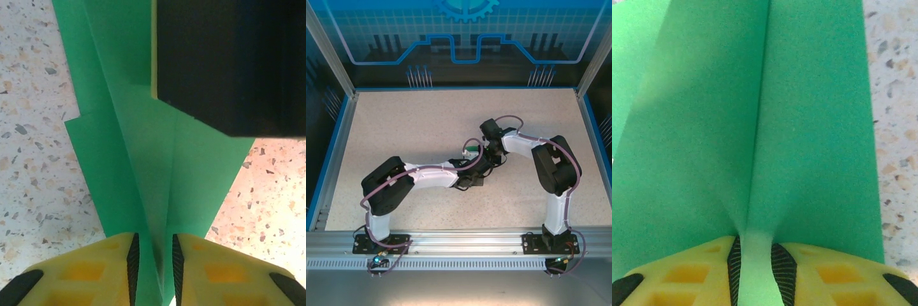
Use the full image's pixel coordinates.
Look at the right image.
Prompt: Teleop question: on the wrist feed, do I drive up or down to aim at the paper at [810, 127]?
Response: up

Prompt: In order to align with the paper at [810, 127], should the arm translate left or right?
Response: right

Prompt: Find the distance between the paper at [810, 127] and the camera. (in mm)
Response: 69

